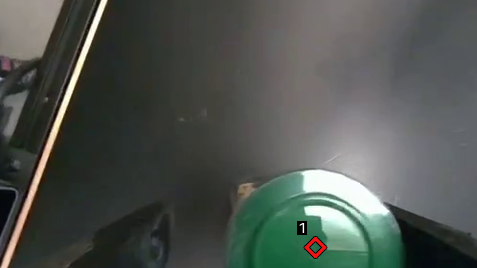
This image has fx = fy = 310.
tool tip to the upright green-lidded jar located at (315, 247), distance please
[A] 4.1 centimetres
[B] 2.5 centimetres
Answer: [A] 4.1 centimetres
